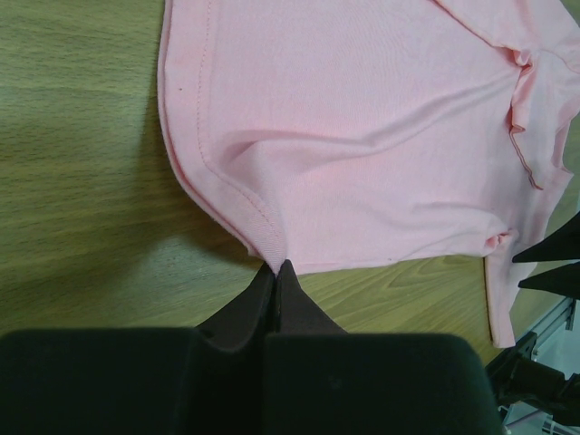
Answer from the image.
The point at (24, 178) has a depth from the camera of 13 centimeters.
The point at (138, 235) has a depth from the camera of 16 centimeters.
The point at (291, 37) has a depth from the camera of 20 centimeters.
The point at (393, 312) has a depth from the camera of 31 centimeters.
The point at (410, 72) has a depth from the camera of 27 centimeters.
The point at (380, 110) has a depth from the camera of 25 centimeters.
